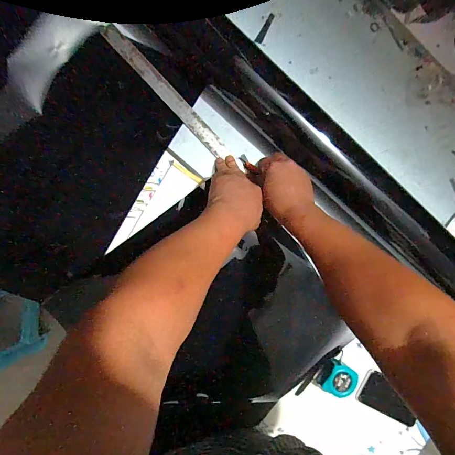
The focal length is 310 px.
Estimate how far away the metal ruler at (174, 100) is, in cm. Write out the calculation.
Edge pixels: (106, 28), (225, 157)
Real size ~ 32.0 cm
Size in the image = sqrt((225 - 106)**2 + (157 - 28)**2) = 176 px
Distance from the camera = focal length * real size / size in the image = 310 * 32.0 / 176 = 56.4 cm
